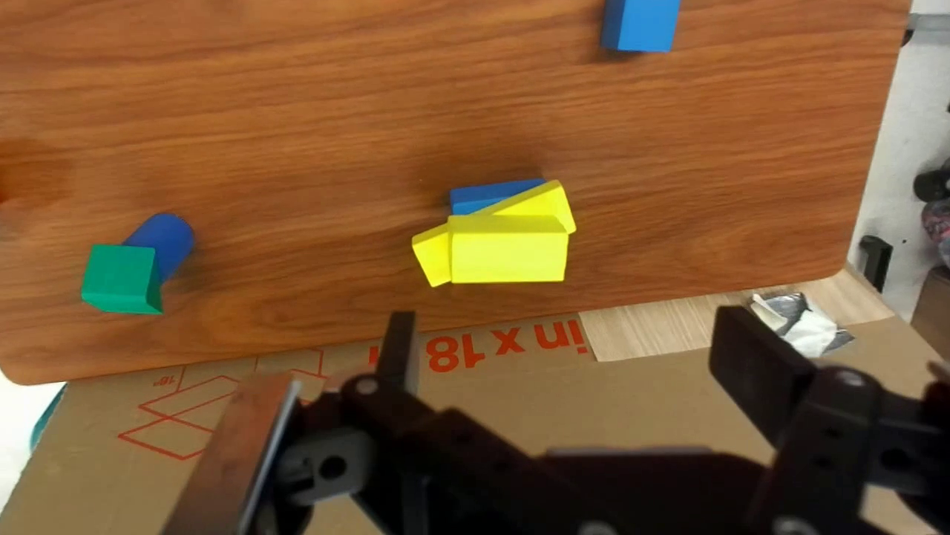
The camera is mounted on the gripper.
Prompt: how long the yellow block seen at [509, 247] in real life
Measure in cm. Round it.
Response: 6

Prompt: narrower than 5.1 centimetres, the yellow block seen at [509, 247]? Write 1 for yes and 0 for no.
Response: 1

